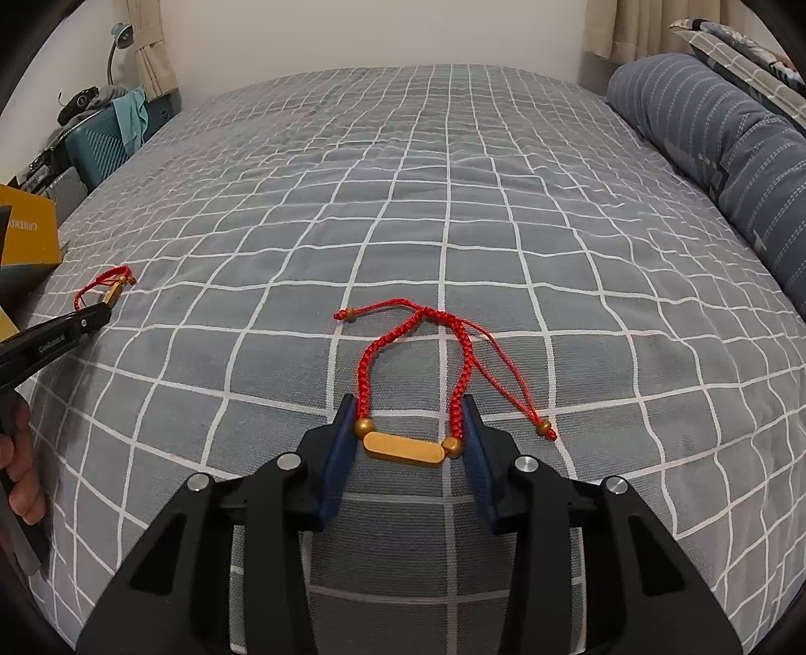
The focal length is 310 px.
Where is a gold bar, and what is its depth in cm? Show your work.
Pixel: (382, 446)
Opposite edges: (362, 442), (444, 457)
Span in pixels = √((444 − 362)² + (457 − 442)²) = 83 px
Real span ≈ 2.9 cm
Distance = focal length × real span / span in pixels = 310 × 2.9 / 83 = 10.8 cm
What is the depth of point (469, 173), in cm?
28.0
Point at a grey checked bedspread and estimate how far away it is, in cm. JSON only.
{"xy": [496, 196], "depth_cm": 24.5}
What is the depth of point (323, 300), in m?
0.157
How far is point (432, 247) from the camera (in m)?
0.188
